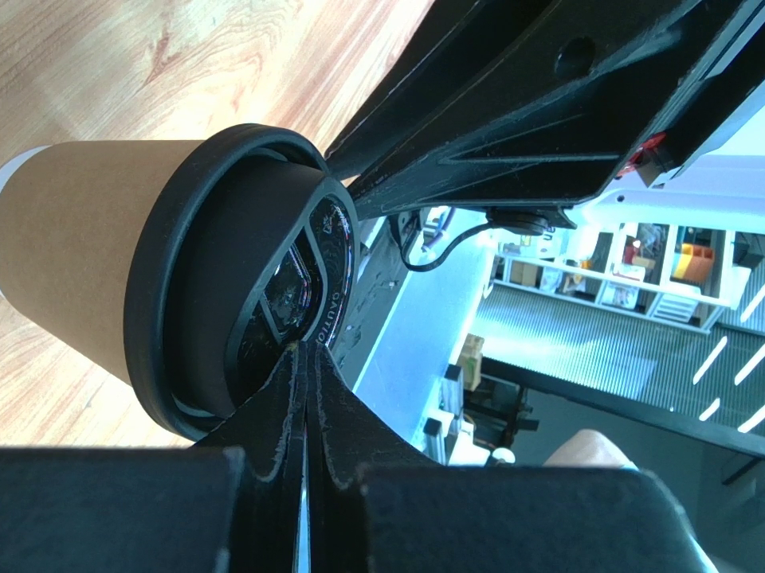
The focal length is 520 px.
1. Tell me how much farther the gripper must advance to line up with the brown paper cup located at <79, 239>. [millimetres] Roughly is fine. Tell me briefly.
Looks like 9 mm.
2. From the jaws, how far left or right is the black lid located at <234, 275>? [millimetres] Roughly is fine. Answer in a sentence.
It's 15 mm left.
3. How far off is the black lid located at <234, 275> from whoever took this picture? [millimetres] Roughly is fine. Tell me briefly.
Roughly 112 mm.
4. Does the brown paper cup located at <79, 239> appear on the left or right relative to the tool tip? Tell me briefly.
Hmm, left.
